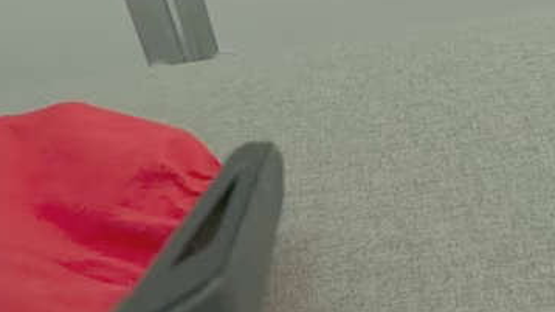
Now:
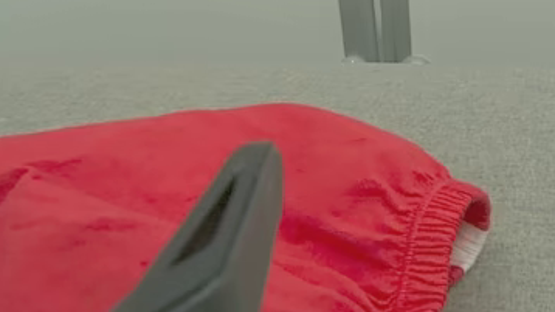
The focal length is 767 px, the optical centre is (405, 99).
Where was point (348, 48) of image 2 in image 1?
[149, 53]
